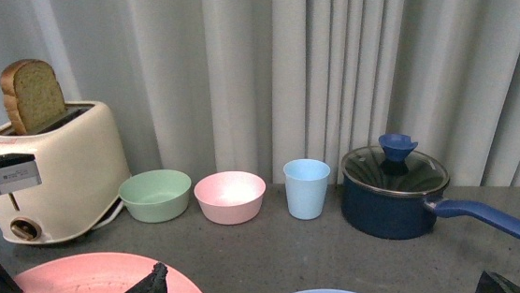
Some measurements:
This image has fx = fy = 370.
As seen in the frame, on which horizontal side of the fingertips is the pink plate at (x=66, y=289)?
left
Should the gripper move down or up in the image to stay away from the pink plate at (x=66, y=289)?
up
